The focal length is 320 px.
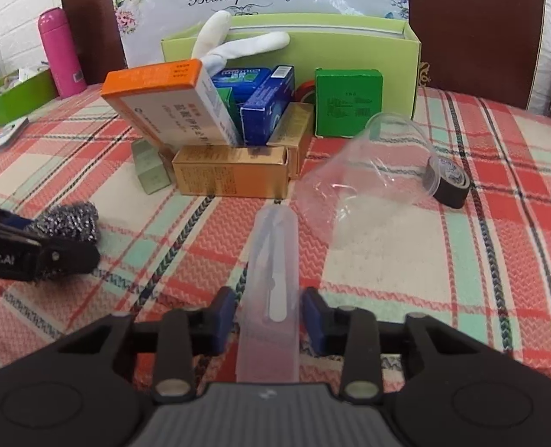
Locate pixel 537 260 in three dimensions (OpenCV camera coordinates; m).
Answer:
(0.186, 0.027, 0.171)

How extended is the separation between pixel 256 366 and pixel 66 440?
0.083 m

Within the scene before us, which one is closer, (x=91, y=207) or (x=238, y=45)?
(x=91, y=207)

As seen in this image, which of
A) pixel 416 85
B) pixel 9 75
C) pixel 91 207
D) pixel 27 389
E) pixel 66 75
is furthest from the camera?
pixel 9 75

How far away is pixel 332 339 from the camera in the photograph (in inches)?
3.53

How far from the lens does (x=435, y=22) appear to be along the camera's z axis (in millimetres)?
334

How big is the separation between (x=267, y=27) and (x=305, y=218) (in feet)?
1.115

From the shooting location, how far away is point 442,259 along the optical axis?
0.181m

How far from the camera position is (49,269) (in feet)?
0.418

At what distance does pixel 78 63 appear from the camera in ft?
1.651

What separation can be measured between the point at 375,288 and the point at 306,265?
0.138 ft

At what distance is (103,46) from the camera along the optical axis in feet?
1.608

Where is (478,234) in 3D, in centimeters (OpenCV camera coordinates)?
(14.2, 0.9, 19.3)

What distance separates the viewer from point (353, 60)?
0.267 metres

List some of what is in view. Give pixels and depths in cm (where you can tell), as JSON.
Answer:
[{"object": "long translucent plastic tube-shaped case", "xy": [271, 279], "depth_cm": 13.7}, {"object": "clear plastic cup", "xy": [369, 171]}, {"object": "blue box", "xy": [266, 108], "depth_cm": 22.0}, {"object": "green square box", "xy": [349, 101], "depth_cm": 26.5}]

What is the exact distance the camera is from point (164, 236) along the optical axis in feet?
0.676

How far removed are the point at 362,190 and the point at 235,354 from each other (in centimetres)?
14.8

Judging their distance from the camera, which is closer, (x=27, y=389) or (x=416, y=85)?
(x=27, y=389)
